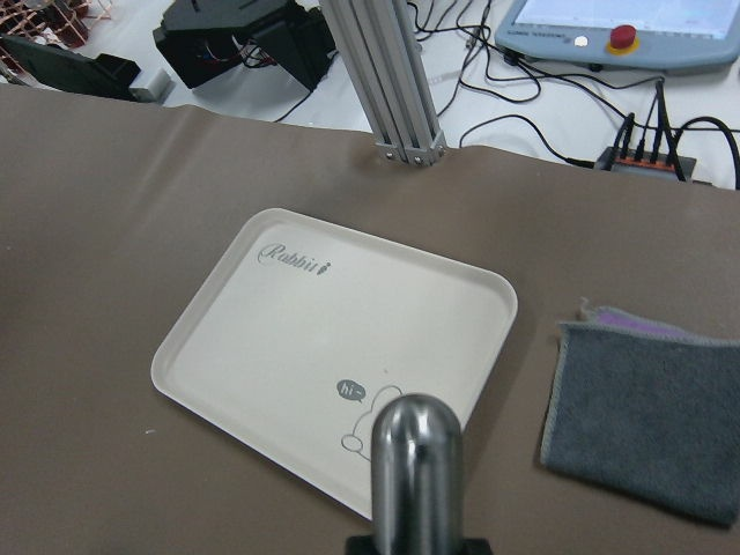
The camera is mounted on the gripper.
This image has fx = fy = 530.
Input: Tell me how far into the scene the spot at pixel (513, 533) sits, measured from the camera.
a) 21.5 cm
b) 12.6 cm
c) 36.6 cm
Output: c
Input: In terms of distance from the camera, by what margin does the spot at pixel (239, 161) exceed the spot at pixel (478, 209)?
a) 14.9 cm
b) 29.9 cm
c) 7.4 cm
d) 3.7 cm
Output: a
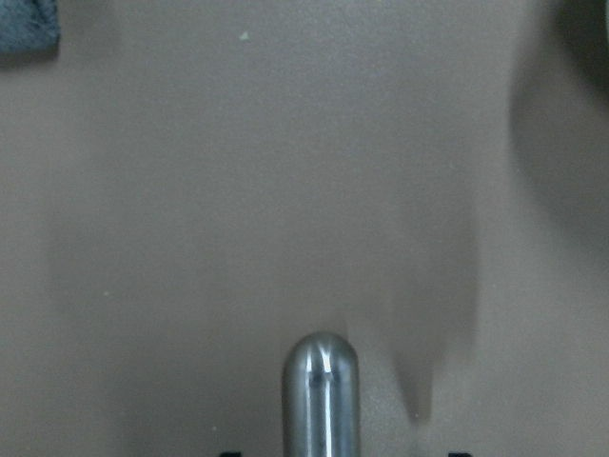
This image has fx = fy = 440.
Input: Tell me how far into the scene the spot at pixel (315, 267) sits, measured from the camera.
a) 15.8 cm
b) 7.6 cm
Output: a
